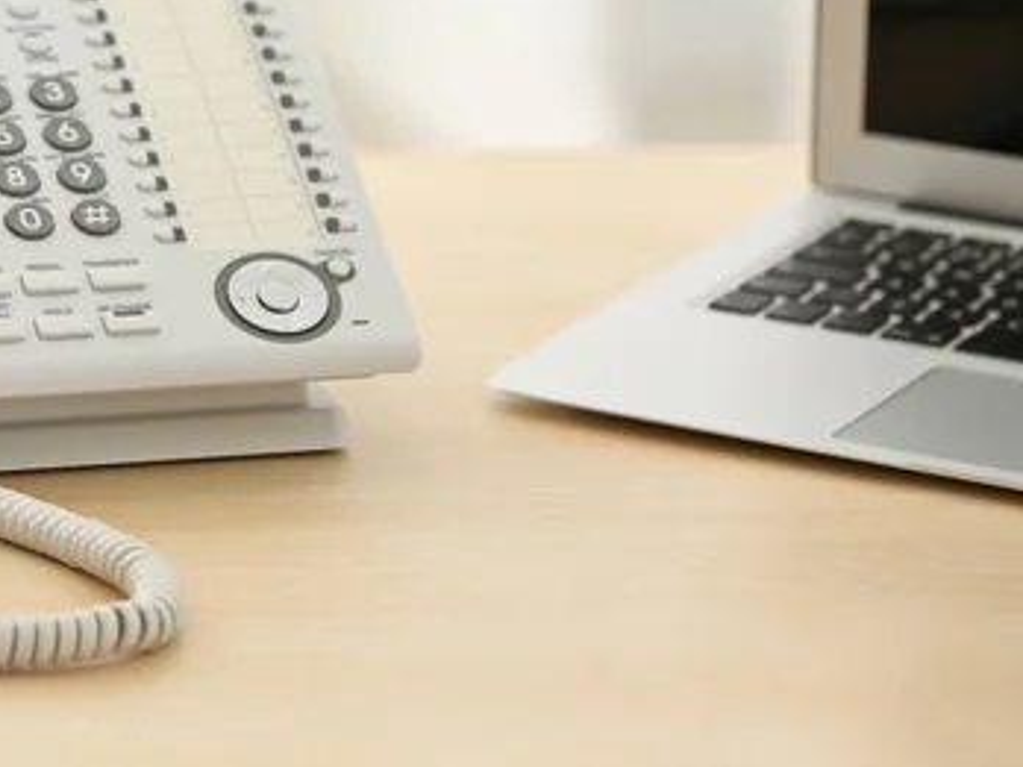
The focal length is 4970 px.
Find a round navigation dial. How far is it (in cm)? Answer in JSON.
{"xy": [277, 298], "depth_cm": 178.3}
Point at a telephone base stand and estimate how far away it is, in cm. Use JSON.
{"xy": [92, 427], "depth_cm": 178.3}
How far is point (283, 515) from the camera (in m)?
1.75
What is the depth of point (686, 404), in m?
1.82
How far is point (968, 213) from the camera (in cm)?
200.7
